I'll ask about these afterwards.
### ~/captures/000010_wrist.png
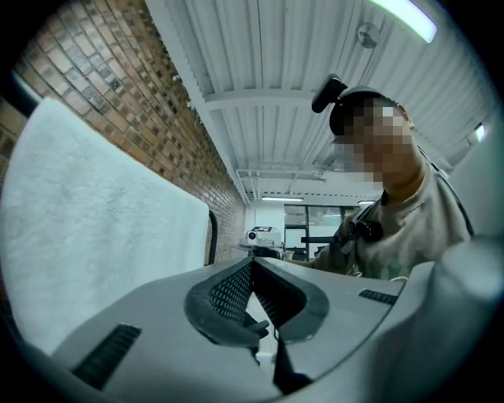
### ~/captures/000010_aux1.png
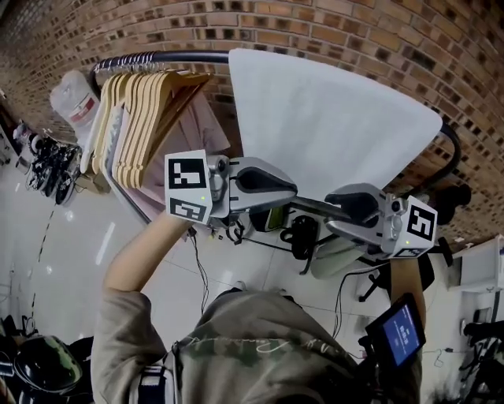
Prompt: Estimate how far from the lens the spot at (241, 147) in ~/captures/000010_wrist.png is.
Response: 2.02 metres

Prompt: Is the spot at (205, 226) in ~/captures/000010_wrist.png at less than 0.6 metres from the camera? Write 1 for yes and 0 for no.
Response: 1

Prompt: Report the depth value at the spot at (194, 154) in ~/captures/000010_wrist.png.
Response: 0.94 metres

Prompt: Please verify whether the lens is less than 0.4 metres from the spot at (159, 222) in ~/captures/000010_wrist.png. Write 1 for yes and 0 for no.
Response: 1

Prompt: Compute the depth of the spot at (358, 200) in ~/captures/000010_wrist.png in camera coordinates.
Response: 4.02 metres

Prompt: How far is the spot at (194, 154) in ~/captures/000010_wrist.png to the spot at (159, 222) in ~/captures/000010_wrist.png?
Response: 0.93 metres

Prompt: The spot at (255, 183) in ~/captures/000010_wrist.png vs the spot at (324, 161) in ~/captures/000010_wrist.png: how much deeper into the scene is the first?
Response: 0.74 metres

